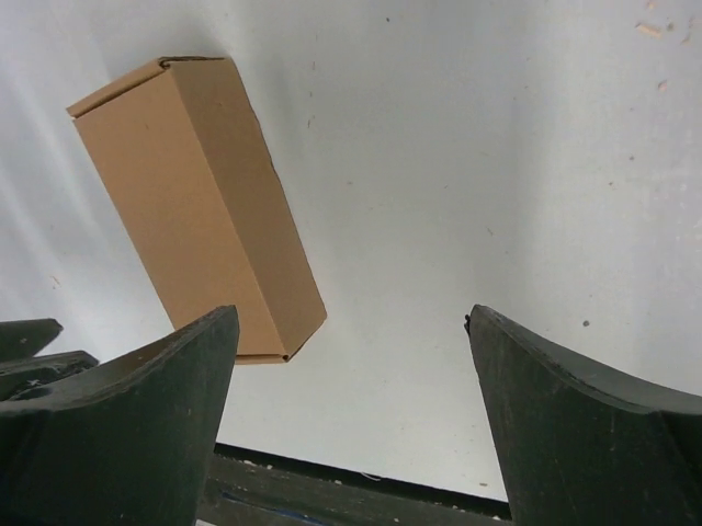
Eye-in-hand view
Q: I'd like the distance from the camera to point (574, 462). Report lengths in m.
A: I'd estimate 0.077 m.
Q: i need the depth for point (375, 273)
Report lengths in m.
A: Close to 0.278 m.
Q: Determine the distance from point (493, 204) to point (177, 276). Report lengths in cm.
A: Best guess: 20.2 cm.
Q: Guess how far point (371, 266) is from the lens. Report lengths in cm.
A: Somewhere near 27.7 cm.
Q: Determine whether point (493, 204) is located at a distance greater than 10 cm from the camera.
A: yes
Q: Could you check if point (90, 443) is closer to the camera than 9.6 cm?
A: yes
